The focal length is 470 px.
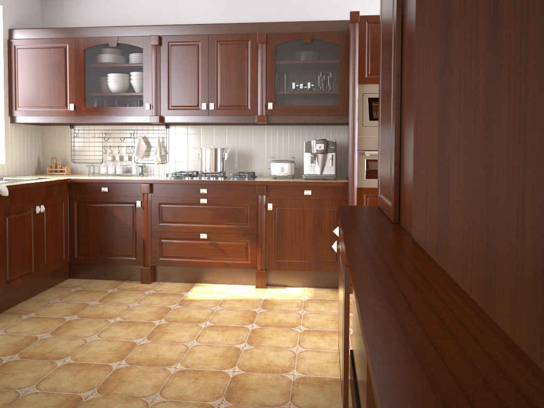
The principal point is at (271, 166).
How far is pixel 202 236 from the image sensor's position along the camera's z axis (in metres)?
3.59

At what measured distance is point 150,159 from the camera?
4239 millimetres

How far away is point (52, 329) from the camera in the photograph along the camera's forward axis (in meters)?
2.72

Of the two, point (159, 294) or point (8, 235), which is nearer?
point (8, 235)

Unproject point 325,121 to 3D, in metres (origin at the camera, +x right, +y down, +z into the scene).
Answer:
(0.41, -0.34, 3.61)

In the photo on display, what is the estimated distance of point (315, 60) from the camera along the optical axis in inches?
141

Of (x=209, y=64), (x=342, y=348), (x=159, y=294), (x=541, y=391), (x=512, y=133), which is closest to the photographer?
(x=541, y=391)

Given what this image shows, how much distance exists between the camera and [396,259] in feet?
3.55

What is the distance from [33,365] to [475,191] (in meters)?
2.16

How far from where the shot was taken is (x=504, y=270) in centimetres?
135

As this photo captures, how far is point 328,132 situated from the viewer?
405 centimetres

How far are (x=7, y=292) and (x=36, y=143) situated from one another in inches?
65.2

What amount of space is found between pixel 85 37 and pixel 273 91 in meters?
1.59

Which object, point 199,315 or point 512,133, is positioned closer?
point 512,133

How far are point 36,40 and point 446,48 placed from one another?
11.6 ft

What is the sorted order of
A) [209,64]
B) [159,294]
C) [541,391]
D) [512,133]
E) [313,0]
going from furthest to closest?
[313,0]
[209,64]
[159,294]
[512,133]
[541,391]

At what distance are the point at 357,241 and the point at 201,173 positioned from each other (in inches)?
104

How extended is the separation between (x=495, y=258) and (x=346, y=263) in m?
0.44

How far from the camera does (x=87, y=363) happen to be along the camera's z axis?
2.30m

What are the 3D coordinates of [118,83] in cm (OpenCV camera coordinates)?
(-124, -67, 377)

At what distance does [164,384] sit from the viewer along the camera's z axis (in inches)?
82.2

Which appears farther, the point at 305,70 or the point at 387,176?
the point at 305,70

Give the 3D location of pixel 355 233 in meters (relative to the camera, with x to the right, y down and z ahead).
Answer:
(0.25, 0.20, 1.41)
